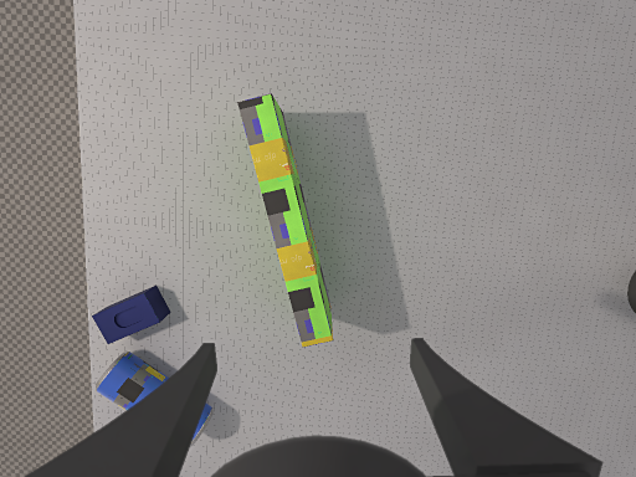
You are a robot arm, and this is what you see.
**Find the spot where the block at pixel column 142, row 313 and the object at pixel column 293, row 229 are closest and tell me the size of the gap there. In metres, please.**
Approx. 0.166 meters.

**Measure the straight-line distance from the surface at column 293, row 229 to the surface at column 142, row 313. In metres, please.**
Approx. 0.227 meters.

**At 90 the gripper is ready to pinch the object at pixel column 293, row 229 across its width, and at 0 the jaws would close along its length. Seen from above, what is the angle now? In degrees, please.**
Approx. 77 degrees.

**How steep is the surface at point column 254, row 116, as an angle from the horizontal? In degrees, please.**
Approx. 0 degrees.

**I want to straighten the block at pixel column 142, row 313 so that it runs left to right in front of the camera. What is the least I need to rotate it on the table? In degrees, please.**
Approx. 24 degrees.

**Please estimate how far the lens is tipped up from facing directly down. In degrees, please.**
Approx. 10 degrees.

